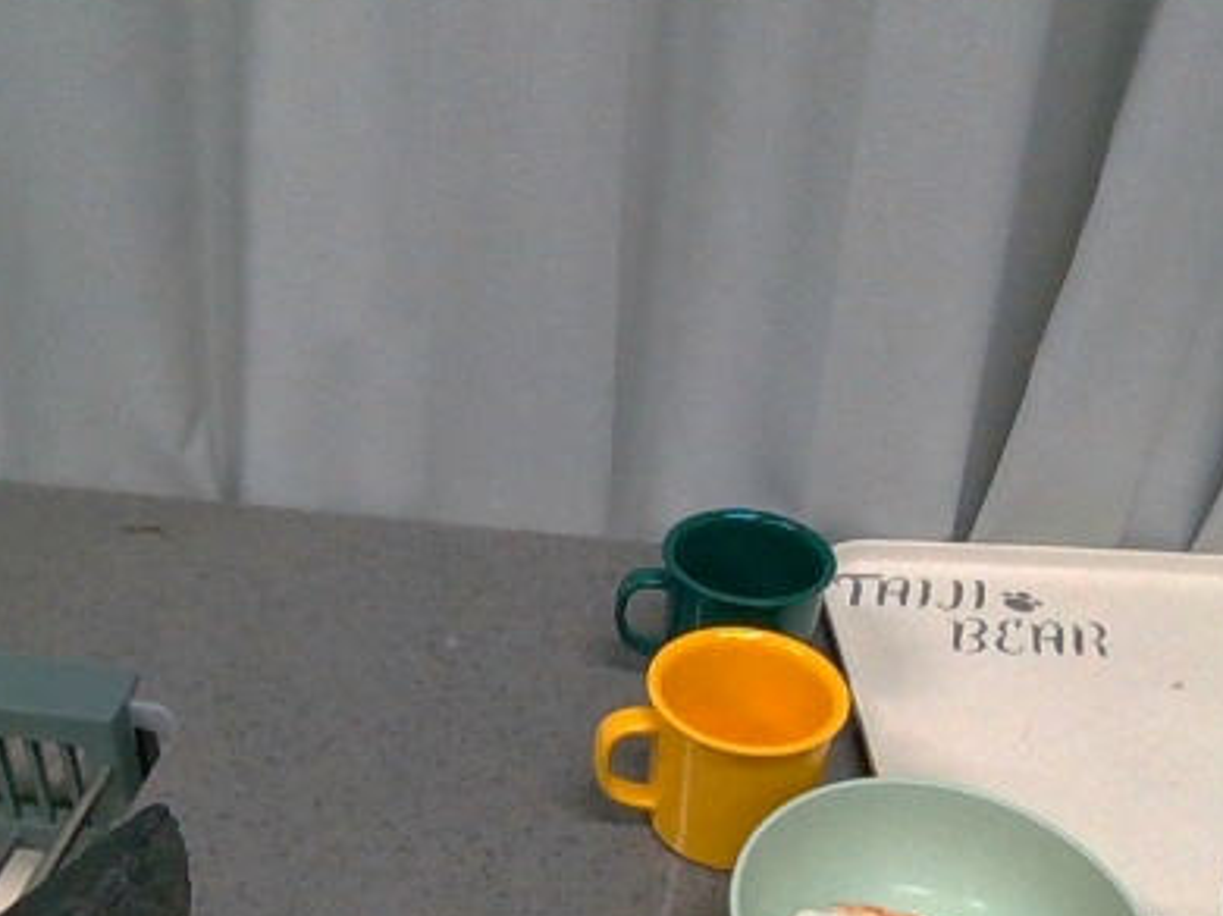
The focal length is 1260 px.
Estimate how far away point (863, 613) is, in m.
0.644
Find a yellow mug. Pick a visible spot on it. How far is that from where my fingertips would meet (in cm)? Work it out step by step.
Where the fingertips would meet: pixel (710, 850), depth ~ 10.2 cm
Yellow mug: pixel (744, 716), depth ~ 50.6 cm
Ahead = object depth - fingertip depth = 50.6 - 10.2 = 40.4 cm
Right of the fingertips ~ 5.5 cm
Down from the fingertips ~ 1.9 cm
Distance = sqrt(ahead**2 + right**2 + down**2) = sqrt(40.4**2 + 5.5**2 + 1.9**2) = 40.8 cm
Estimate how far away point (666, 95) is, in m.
0.579
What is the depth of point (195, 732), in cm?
54.5
